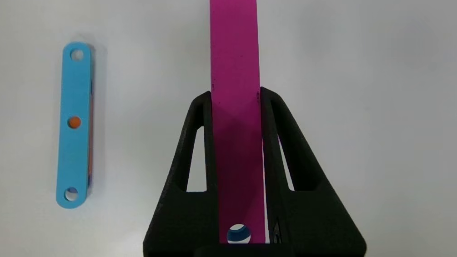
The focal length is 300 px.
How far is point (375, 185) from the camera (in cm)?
23.7
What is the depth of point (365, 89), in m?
0.248
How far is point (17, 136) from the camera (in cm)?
21.5
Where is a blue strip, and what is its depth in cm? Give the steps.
Pixel: (77, 69)
Opposite edges: (71, 207), (79, 42)
Apparent size = sqrt((79 - 71)^2 + (207 - 42)^2) = 165 px
Real size ≈ 11.7 cm
Depth = focal length * real size / apparent size = 300 * 11.7 / 165 = 21.3 cm
